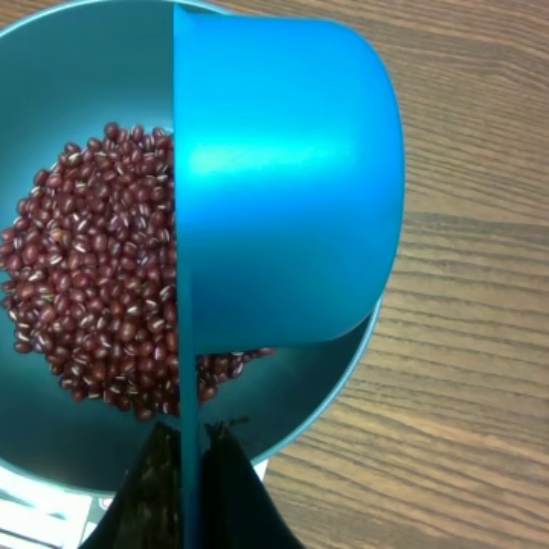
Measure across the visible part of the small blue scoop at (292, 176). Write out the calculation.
Physical span: about 4.5 cm
Opposite edges: (177, 180), (403, 174)
Apparent span = sqrt((403 - 177)^2 + (180 - 174)^2) = 226 px
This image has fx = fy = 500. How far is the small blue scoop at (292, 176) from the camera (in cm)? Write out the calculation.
Depth = focal length * physical span / apparent span = 500 * 4.5 / 226 = 10.0 cm
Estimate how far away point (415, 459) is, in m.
0.25
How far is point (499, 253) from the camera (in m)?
0.27
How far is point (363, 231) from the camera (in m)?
0.10
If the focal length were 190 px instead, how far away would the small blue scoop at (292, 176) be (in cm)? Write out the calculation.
Depth = focal length * physical span / apparent span = 190 * 4.5 / 226 = 3.8 cm
